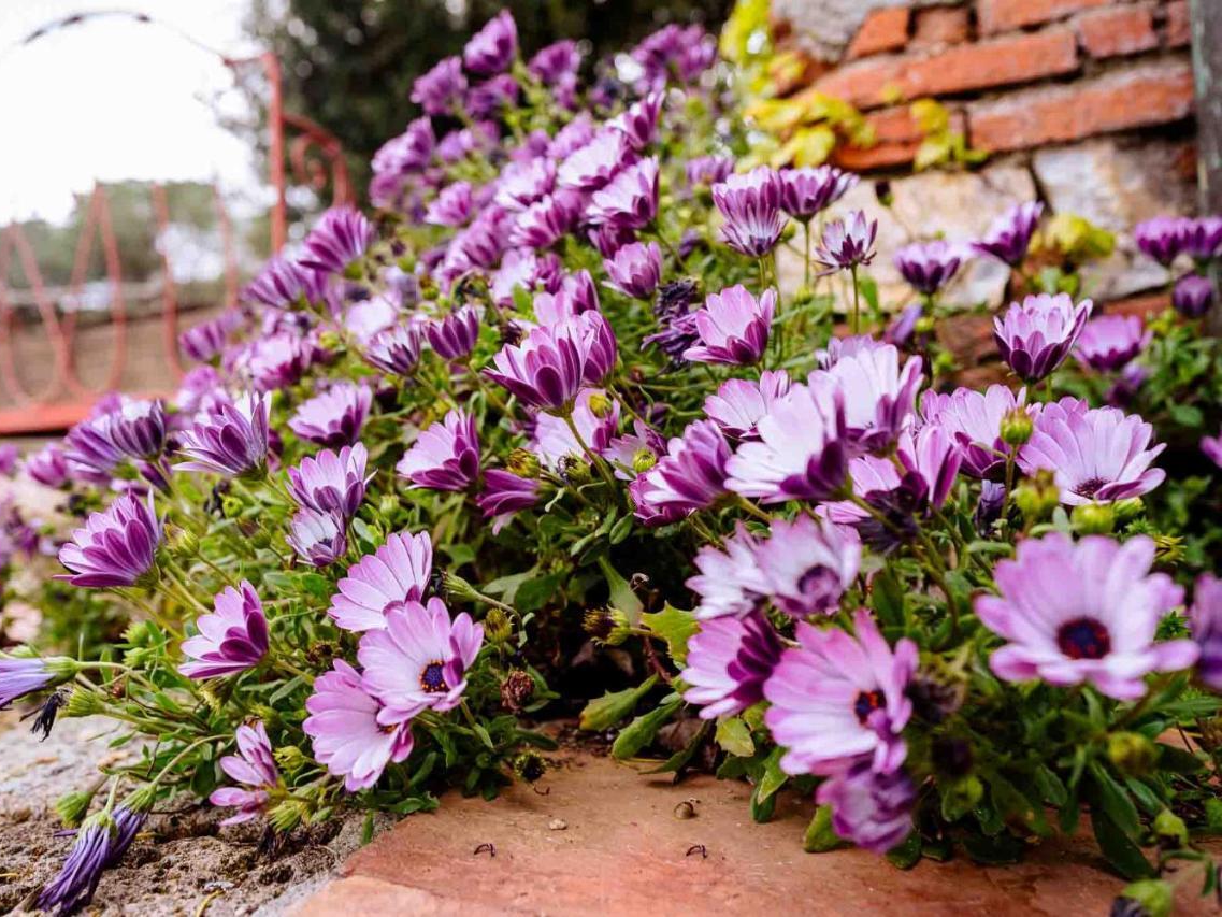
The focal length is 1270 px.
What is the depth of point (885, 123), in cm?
123.8
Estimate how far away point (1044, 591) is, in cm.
56.5
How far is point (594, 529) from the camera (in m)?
0.784
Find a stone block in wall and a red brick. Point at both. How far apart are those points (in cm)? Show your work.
Stone block in wall: at (1119, 200), depth ≈ 119.0 cm
Red brick: at (954, 68), depth ≈ 122.3 cm
Offset in the image plane ≈ 19.7 cm
Depth offset = 122.3 − 119.0 = 3.3 cm
Distance = √(offset in the image plane² + depth offset²) = √(19.7² + 3.3²) = 20.0 cm
